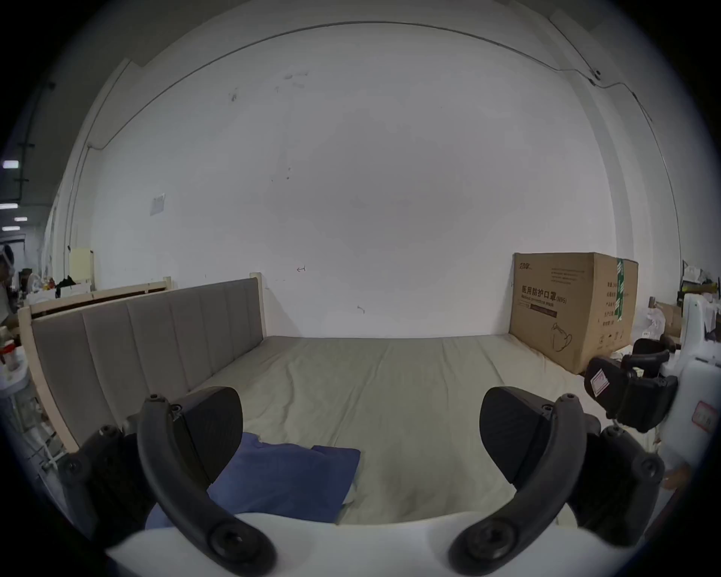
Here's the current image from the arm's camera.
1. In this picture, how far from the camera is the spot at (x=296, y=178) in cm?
Approx. 108 cm.
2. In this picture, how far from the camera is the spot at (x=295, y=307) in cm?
Approx. 118 cm.
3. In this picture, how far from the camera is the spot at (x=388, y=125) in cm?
Approx. 101 cm.
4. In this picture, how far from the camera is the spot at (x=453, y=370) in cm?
Approx. 74 cm.
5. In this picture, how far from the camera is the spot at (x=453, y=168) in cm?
Approx. 102 cm.
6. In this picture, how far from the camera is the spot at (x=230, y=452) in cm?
Approx. 6 cm.
